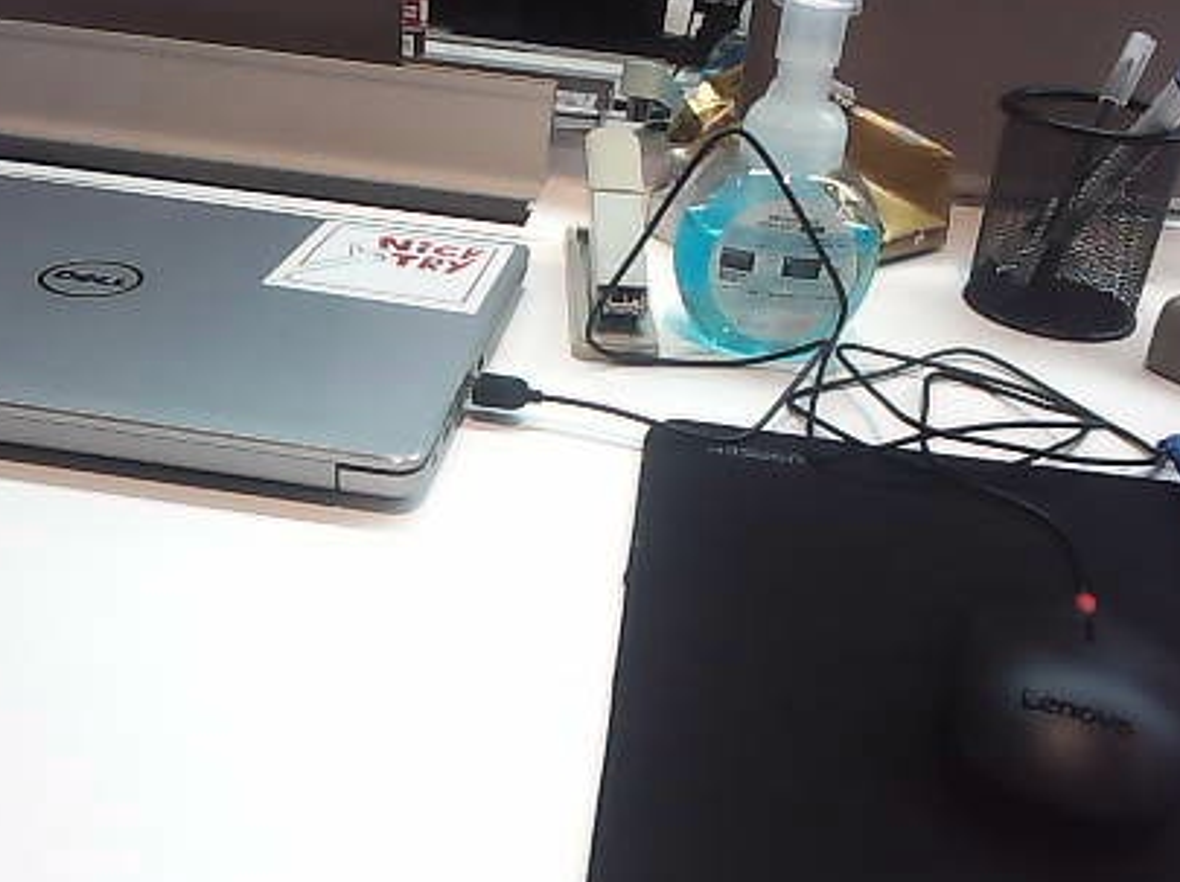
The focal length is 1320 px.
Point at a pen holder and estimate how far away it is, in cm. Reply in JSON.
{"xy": [1079, 211], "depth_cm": 62.7}
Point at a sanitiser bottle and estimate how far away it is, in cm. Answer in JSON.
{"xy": [779, 211], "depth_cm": 55.5}
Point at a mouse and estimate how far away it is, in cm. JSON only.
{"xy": [1076, 720], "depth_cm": 32.9}
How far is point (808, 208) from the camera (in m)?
0.556
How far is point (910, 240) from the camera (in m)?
0.728
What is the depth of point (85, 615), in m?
0.379
